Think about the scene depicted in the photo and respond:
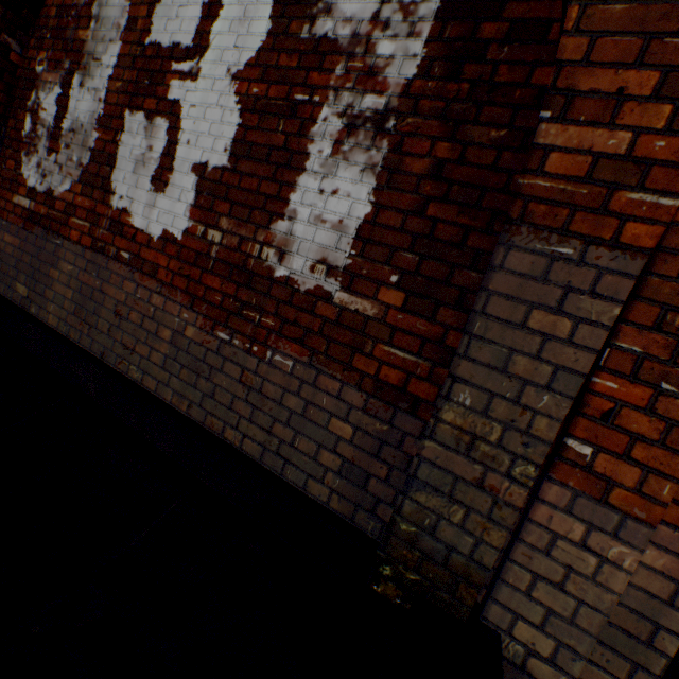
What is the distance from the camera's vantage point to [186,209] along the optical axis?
228cm

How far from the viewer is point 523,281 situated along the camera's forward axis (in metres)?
1.29

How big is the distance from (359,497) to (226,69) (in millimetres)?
2710

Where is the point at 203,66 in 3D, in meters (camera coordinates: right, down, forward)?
(-0.91, -1.82, 2.26)

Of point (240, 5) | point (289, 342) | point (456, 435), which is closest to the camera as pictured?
point (456, 435)

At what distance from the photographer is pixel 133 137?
2520mm

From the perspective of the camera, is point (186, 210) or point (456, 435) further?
point (186, 210)

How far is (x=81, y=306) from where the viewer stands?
8.87ft

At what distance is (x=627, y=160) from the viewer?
1.16 meters

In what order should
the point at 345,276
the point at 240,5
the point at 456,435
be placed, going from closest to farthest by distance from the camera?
the point at 456,435 < the point at 345,276 < the point at 240,5

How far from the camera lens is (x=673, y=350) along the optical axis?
1194mm

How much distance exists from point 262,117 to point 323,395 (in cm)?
170

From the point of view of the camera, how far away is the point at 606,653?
53.8 inches

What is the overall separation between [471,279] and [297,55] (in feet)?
5.46

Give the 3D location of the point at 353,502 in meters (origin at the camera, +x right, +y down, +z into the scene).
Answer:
(0.07, 0.84, 1.75)

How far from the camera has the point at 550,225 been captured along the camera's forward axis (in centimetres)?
126

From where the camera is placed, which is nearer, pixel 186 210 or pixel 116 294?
pixel 186 210

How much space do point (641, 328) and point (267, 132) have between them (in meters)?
2.10

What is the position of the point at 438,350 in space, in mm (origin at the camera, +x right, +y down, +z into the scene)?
(469, 53, 1606)

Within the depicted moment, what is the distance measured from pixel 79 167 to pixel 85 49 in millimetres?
976

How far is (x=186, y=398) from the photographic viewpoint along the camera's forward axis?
2230mm

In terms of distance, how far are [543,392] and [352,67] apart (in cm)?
189
